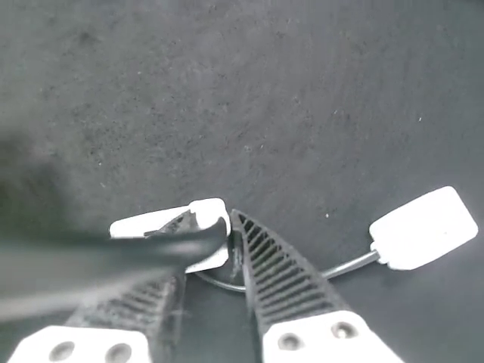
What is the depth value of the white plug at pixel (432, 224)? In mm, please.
Estimated at 193 millimeters.
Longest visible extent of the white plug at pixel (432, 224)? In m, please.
It's 0.058 meters long.
